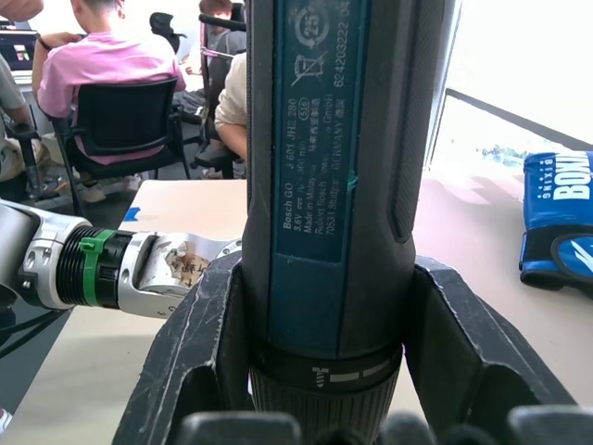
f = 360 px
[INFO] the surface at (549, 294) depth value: 42 cm
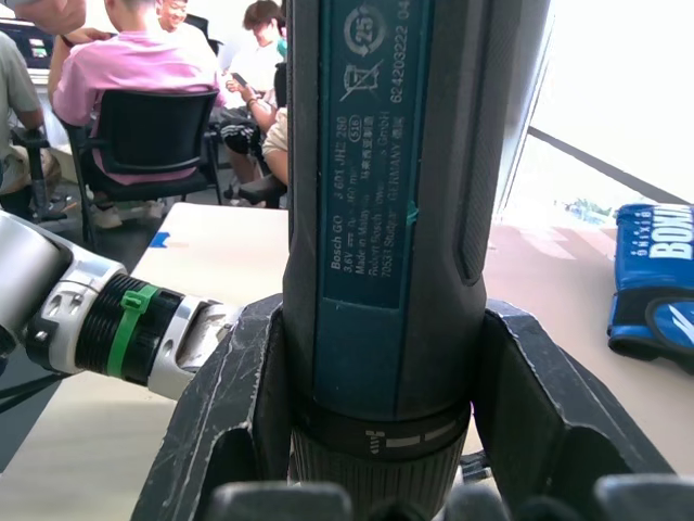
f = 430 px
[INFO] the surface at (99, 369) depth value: 23 cm
